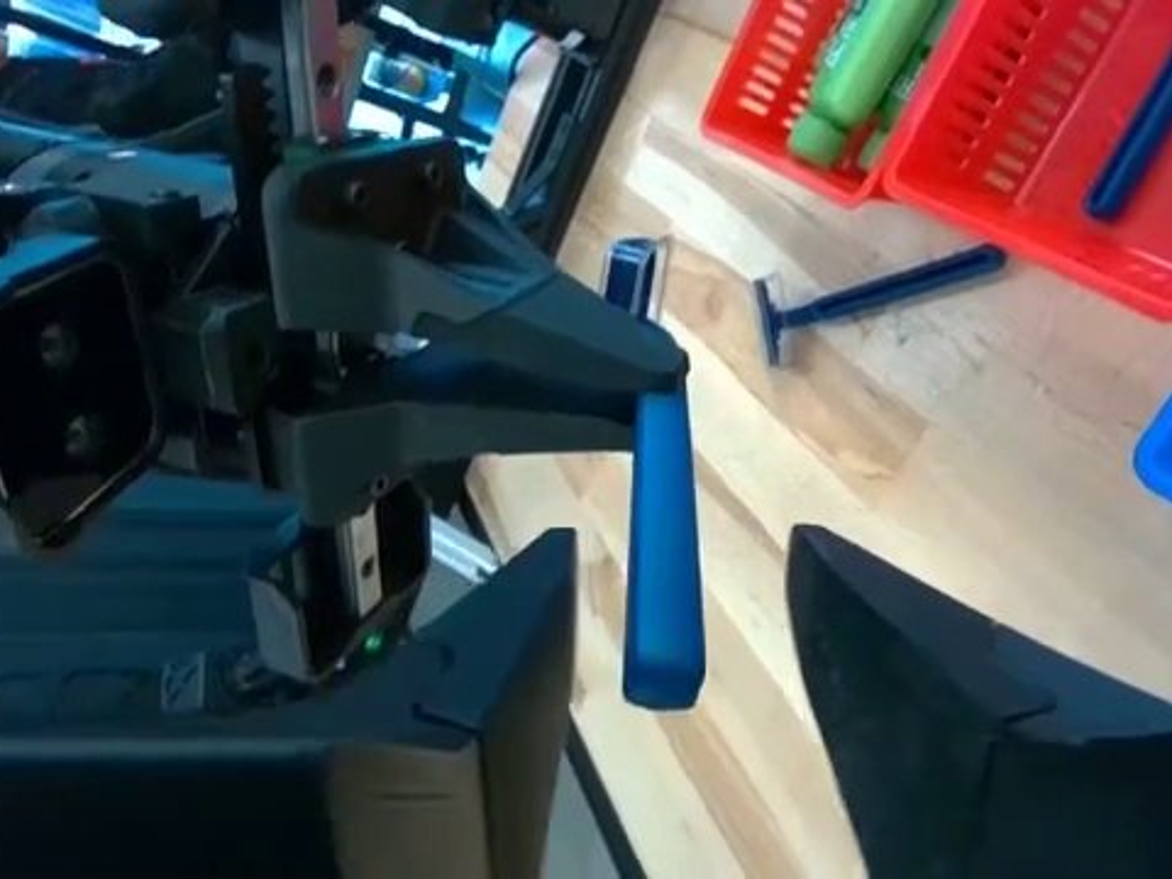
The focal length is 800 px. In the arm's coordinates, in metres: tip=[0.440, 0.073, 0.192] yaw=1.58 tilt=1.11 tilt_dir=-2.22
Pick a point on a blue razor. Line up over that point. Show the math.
Blue razor: pixel (660, 550)
Going straight down, the gripper lands at: (700, 572)
Error right in the image ≈ -0.002 m
Error up in the image ≈ 0.003 m
Image right, in the arm's axes = (cos(yaw), sin(yaw)) = (cos(1.58), sin(1.58)) = (-0.009, 1.000)
Image up, in the arm's axes = (-sin(yaw), cos(yaw)) = (-1.000, -0.009)
Move = error right · image right + error up · image up = -0.002 · (-0.009, 1.000) + 0.003 · (-1.000, -0.009) = (-0.003, -0.002) m
New position = tip + move = (0.440, 0.073) + (-0.003, -0.002) = (0.437, 0.071) m
Distance to move = √((-0.003)² + (-0.002)²) = 0.004 m
Lined up to begin with (within 0.02 m)? 0.004 < 0.02, so yes
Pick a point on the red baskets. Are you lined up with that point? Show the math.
Red baskets: pixel (1068, 147)
Going straight down, the gripper lands at: (700, 572)
Error right in the image ≈ -0.037 m, ignoring height (the point only appears right of the landing spot because of the viewpoint)
Error up in the image ≈ 0.150 m
Image right, in the arm's axes = (cos(yaw), sin(yaw)) = (cos(1.58), sin(1.58)) = (-0.009, 1.000)
Image up, in the arm's axes = (-sin(yaw), cos(yaw)) = (-1.000, -0.009)
Move = error right · image right + error up · image up = -0.037 · (-0.009, 1.000) + 0.150 · (-1.000, -0.009) = (-0.150, -0.038) m
New position = tip + move = (0.440, 0.073) + (-0.150, -0.038) = (0.290, 0.035) m
Distance to move = √((-0.150)² + (-0.038)²) = 0.155 m
Lined up (within 0.02 m)? 0.155 ≥ 0.02, so no
